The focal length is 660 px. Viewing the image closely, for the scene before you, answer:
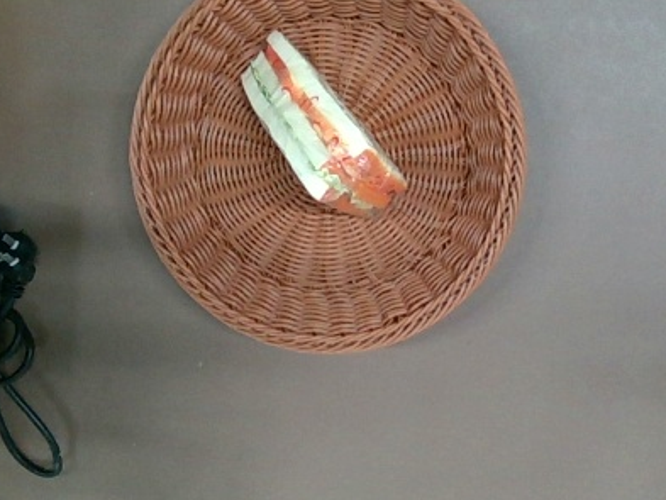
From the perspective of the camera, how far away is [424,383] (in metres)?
0.575

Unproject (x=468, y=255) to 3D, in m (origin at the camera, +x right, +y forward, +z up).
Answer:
(0.104, 0.502, -0.004)

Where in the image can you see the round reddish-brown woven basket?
(463, 227)

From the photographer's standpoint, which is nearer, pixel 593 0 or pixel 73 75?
pixel 593 0

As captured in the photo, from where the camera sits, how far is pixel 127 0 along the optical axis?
0.535 m

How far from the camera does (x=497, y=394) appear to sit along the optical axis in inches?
22.52

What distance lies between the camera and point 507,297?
0.554 meters

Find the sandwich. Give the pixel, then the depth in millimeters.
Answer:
[319,136], 429 millimeters

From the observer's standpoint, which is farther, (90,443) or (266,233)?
(90,443)

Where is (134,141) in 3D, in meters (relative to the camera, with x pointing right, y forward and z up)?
(-0.146, 0.496, 0.080)

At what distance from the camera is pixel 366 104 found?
51.3cm

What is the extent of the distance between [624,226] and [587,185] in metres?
0.047

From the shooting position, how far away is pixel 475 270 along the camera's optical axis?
19.53 inches

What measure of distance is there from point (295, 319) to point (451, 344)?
0.459ft

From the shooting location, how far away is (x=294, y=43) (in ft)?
1.694

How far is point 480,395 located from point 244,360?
0.212 m

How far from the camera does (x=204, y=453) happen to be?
1.990 ft

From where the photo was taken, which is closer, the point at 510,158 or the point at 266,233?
the point at 510,158

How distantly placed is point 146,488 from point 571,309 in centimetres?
42.5
